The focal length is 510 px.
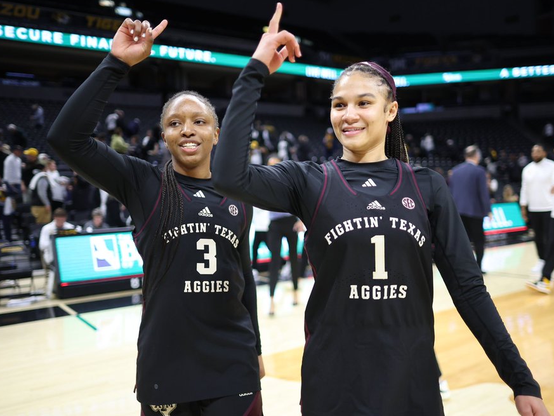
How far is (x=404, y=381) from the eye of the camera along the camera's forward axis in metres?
1.49

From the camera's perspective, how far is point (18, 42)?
1803cm

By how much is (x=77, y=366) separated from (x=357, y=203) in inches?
155

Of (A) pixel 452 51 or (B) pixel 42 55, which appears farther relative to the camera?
(A) pixel 452 51

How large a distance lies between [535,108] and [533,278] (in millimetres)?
24508

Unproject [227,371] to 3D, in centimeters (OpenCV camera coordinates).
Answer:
(-19, 63, 196)

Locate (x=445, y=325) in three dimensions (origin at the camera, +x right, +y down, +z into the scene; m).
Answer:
(1.87, 1.30, 5.56)

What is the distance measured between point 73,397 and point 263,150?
11.1 metres

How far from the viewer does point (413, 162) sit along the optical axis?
21731 mm

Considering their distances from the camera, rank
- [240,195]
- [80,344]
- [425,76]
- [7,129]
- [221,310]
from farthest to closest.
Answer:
[425,76] > [7,129] > [80,344] > [221,310] > [240,195]

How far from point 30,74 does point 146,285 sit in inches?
876

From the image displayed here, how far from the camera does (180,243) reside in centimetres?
202

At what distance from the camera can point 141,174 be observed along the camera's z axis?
6.88ft

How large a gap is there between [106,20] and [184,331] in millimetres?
19239

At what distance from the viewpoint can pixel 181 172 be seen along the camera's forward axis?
2203 mm

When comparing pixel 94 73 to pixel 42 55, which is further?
pixel 42 55

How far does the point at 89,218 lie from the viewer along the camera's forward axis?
1110 centimetres

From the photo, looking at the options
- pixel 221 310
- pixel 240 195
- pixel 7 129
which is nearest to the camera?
pixel 240 195

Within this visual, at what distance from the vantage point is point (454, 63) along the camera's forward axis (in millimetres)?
28167

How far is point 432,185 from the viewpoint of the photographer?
1.66 m

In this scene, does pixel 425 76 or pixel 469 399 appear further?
pixel 425 76

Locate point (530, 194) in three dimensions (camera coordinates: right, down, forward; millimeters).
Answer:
(3820, -210, 7536)

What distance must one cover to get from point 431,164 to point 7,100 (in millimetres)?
16866
